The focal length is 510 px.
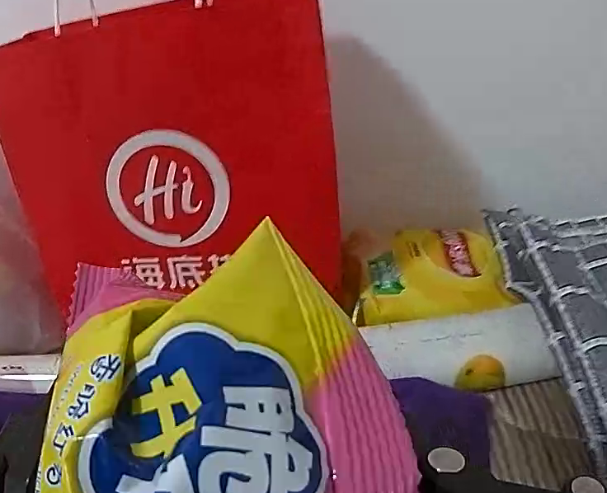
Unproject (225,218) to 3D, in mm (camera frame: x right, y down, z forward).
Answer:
(-51, -19, 333)

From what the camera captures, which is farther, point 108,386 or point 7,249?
point 7,249

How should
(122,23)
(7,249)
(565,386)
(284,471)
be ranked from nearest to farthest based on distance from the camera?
(284,471)
(122,23)
(565,386)
(7,249)

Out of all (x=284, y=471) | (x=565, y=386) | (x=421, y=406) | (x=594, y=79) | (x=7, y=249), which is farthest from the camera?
(x=594, y=79)

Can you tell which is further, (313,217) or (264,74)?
(313,217)

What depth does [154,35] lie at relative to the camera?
268 millimetres

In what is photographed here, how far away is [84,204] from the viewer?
32.7 cm

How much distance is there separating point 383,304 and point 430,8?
0.248 m

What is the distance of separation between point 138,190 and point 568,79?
0.400m

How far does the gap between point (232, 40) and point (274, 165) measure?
81mm

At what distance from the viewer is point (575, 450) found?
297mm

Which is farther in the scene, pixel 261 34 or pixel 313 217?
pixel 313 217

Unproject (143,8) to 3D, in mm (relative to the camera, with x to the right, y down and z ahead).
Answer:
(-104, -164, 308)

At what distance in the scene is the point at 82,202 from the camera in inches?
12.84

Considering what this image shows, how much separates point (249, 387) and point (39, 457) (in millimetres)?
40

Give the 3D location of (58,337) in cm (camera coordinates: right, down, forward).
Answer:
(-21.8, 8.4, 41.3)

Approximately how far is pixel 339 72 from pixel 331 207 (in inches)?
5.84

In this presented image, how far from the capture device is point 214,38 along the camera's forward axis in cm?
26.9

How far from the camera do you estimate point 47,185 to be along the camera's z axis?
1.043 ft

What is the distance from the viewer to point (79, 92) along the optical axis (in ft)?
0.935

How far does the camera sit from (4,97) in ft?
0.920

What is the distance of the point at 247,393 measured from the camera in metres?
0.076

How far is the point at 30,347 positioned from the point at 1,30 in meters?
0.290
